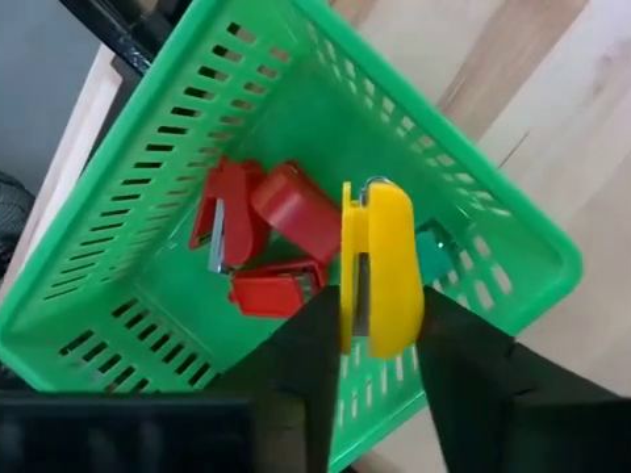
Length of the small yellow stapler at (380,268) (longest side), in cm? Looks like 3.9 centimetres.
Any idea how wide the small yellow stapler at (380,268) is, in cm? 1.7 centimetres or so.
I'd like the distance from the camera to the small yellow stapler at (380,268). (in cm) 8.9 centimetres from the camera.
